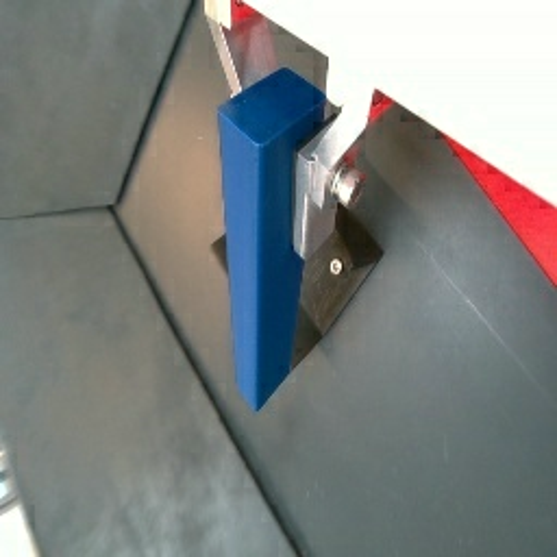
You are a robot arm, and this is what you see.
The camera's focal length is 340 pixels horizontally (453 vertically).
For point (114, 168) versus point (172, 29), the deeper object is point (114, 168).
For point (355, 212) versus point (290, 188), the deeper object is point (355, 212).
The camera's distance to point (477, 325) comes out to 248 millimeters.
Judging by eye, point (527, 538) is 243 millimeters from the camera.
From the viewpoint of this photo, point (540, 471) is 235 millimeters away.
